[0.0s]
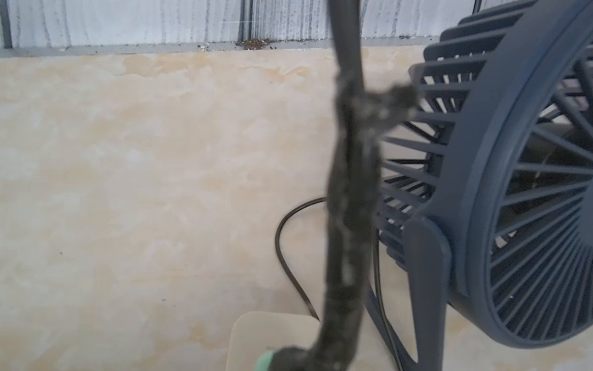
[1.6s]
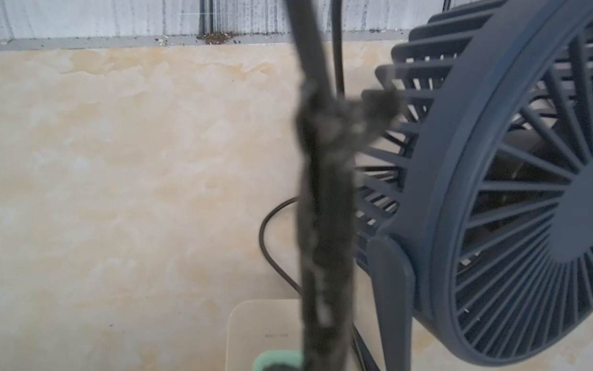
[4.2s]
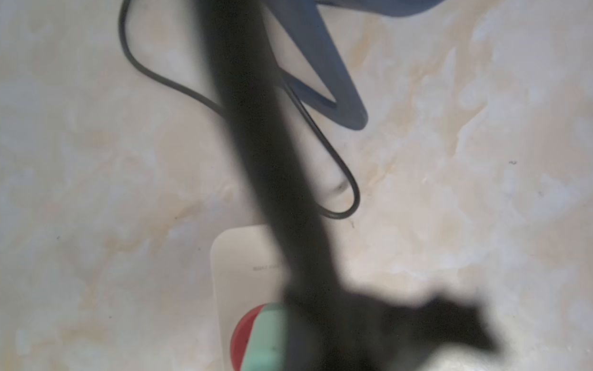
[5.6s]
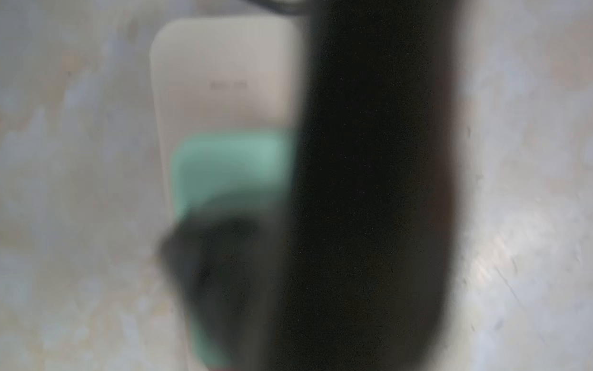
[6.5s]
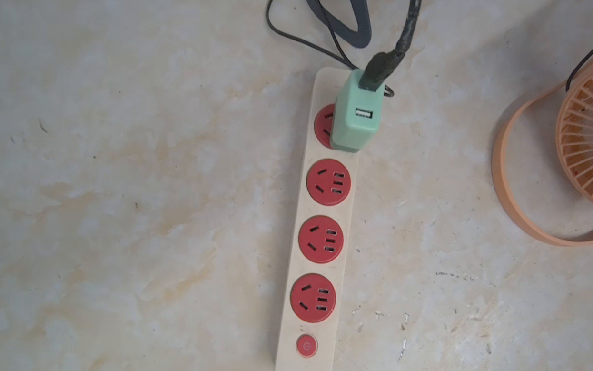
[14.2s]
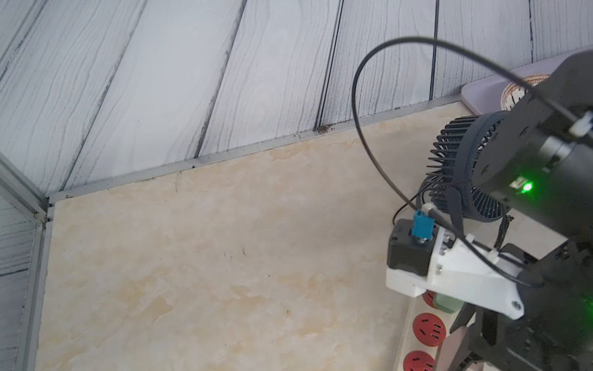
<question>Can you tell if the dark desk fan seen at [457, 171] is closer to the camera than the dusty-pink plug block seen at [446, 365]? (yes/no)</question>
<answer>No.</answer>
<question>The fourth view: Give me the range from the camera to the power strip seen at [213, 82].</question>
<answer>12.0 cm.</answer>
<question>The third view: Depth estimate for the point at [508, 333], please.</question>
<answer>14.4 cm.</answer>
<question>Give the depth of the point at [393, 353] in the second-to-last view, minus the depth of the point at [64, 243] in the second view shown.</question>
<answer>9.7 cm.</answer>
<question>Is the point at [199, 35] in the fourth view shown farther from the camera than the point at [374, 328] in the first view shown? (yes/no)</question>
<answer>No.</answer>
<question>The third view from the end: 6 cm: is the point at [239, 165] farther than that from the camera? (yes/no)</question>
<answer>Yes.</answer>
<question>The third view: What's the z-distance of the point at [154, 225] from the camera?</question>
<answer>14.9 cm.</answer>
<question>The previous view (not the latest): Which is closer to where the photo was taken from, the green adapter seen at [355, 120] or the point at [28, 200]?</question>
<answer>The green adapter seen at [355, 120].</answer>
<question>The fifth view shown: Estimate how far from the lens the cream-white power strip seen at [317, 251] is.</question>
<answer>25.3 cm.</answer>
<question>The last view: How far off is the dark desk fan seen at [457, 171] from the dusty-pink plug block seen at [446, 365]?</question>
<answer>22.0 cm.</answer>
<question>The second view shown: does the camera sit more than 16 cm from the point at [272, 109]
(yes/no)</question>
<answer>Yes.</answer>
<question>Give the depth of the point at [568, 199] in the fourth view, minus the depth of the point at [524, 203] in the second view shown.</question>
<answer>3.1 cm.</answer>
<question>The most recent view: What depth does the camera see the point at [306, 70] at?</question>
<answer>55.2 cm.</answer>
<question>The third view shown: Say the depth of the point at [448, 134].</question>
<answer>15.1 cm.</answer>
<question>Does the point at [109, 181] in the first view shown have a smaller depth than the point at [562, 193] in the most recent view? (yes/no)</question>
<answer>No.</answer>
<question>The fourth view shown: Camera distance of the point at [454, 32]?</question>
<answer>11.8 cm.</answer>
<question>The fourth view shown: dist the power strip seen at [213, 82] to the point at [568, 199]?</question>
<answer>13.9 cm.</answer>
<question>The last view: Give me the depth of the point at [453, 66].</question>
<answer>63.5 cm.</answer>
